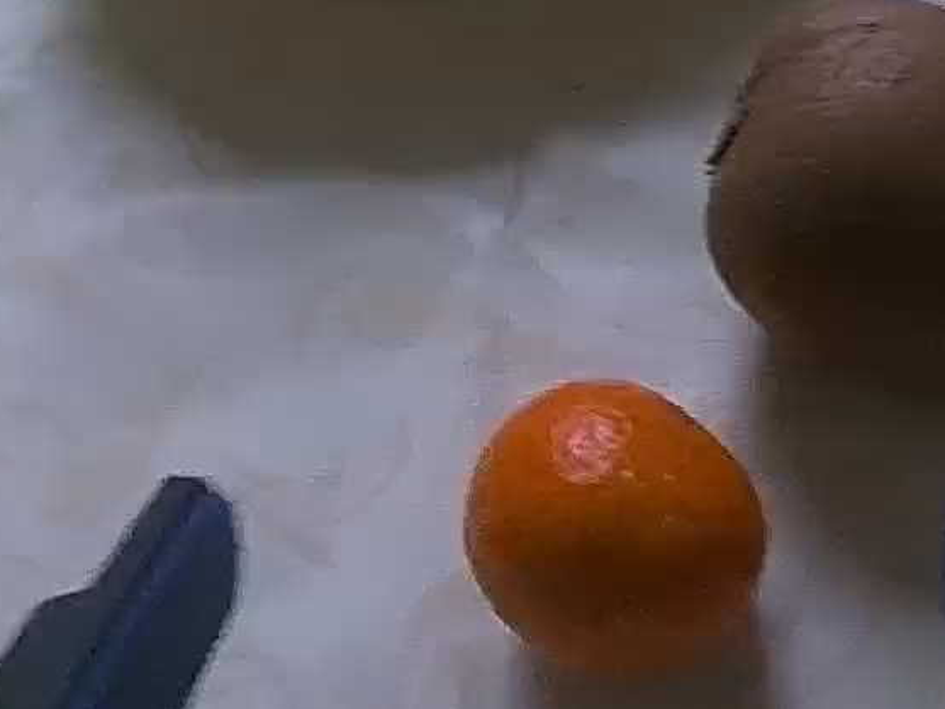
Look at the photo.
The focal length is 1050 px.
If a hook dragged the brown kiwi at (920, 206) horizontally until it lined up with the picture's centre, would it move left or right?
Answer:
left
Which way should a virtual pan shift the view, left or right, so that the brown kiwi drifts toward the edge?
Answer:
left
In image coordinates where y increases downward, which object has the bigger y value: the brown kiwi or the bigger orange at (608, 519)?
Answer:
the bigger orange
